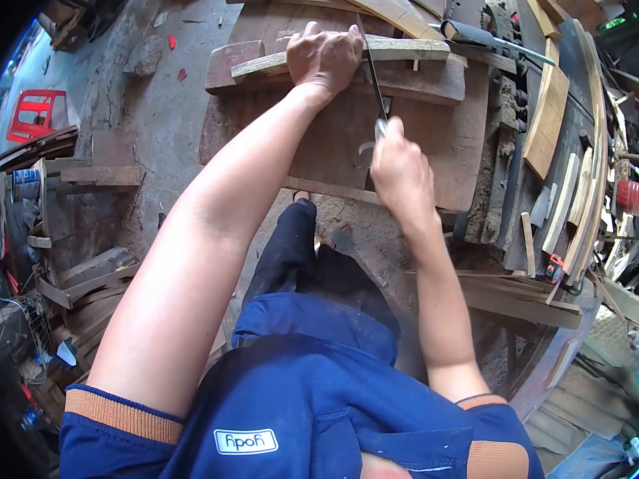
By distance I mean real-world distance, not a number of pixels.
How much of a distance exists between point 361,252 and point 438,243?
994mm

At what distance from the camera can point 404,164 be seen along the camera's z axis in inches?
9.75

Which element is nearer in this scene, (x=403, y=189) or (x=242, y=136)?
(x=242, y=136)

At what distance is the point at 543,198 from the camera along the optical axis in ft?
1.234

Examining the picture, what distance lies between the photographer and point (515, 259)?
43.6 centimetres

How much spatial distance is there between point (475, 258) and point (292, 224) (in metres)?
1.111

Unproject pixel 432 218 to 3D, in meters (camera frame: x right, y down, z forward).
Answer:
(0.123, -0.023, 0.248)

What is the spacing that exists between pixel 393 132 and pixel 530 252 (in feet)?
1.430

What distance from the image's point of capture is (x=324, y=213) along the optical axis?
3.949 ft

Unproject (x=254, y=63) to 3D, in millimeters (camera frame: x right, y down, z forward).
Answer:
(-95, -242, 267)

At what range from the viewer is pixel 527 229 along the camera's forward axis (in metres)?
0.395

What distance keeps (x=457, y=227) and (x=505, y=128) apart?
28.5 centimetres

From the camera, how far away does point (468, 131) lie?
0.327m

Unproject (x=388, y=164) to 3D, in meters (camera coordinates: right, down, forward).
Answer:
(0.075, -0.083, 0.253)

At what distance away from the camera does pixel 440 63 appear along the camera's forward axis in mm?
269

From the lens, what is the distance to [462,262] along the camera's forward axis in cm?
127.2

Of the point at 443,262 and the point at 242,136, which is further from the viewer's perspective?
the point at 443,262

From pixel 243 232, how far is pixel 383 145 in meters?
0.185

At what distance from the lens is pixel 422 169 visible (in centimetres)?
25.4

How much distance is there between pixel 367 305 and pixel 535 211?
17.40 inches
